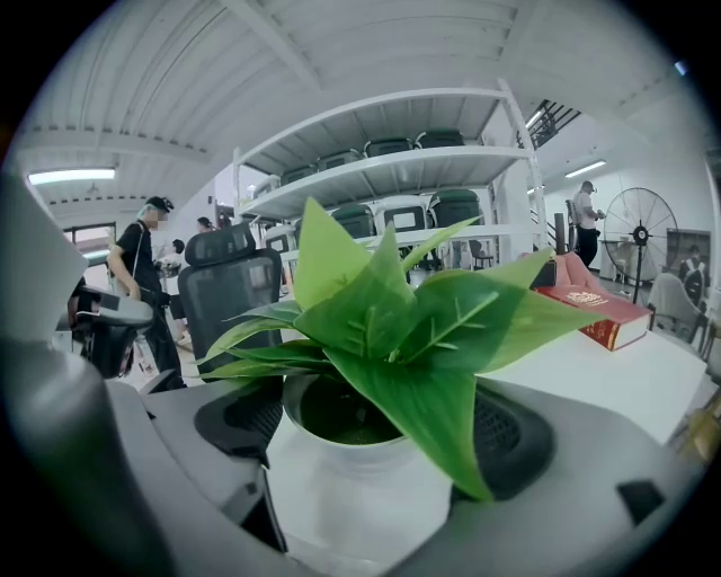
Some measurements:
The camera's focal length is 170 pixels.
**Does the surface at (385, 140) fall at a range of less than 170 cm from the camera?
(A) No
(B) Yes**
B

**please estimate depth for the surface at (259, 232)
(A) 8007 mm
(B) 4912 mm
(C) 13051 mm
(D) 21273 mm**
B

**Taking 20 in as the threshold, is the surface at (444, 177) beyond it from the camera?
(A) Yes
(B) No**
A

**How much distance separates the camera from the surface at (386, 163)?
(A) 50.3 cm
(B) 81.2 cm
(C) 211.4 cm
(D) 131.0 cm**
B

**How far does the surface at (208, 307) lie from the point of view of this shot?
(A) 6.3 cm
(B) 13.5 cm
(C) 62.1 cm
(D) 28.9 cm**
C

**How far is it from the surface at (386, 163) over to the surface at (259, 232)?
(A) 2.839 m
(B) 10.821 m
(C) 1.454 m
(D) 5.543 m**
D

